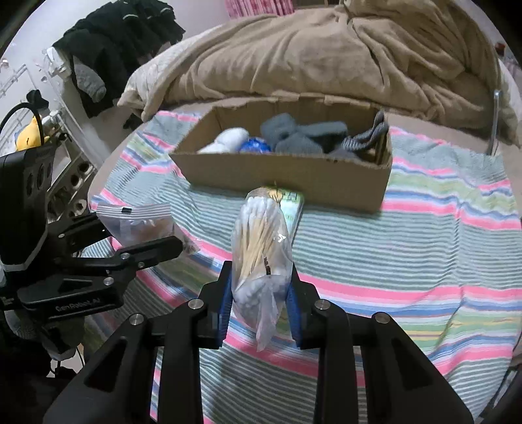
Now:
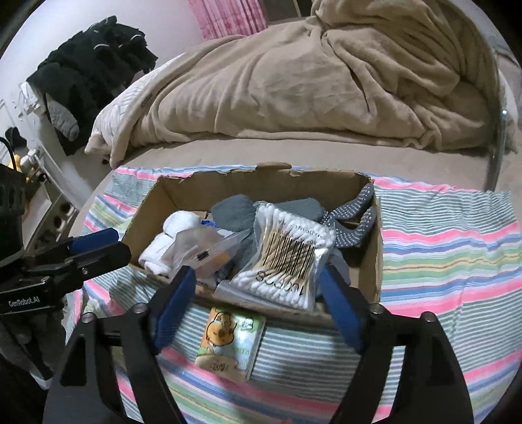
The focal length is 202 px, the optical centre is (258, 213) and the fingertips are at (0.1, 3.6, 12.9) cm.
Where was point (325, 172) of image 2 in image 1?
[348, 104]
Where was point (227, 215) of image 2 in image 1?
[275, 127]
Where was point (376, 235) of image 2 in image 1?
[386, 144]
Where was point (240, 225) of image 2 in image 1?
[286, 133]
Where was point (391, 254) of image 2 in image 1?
[398, 171]
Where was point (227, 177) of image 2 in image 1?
[274, 105]
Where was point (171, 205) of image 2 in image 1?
[219, 129]
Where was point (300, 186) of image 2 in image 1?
[330, 113]
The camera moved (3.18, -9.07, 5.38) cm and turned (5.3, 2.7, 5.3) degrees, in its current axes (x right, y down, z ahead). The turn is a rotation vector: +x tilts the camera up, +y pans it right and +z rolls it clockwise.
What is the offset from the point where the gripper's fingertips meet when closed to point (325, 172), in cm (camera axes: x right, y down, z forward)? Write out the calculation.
Same point in image 1: (348, 104)
Lens distortion: too large to triangulate
Estimated depth ≈ 16.9 cm
Right of the camera ≈ 6.0 cm
Down from the camera ≈ -3.6 cm
Offset = (right, down, depth) - fingertips = (6.0, -3.6, 16.9) - (0.1, 3.6, 12.9) = (5.9, -7.2, 4.0) cm
Would the fingertips close on that exact spot? no
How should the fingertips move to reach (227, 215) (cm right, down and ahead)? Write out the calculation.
Same point in image 1: (275, 127)
Lens distortion: too large to triangulate
Estimated depth ≈ 19.2 cm
Right of the camera = (x - centre x) · depth / focal length = (227 - 258) · 19.2 / 202 = -2.9 cm
Down from the camera = (y - centre y) · depth / focal length = (215 - 213) · 19.2 / 202 = 0.2 cm
Offset = (right, down, depth) - fingertips = (-2.9, 0.2, 19.2) - (0.1, 3.6, 12.9) = (-3.0, -3.4, 6.3) cm
Would the fingertips close on that exact spot? no
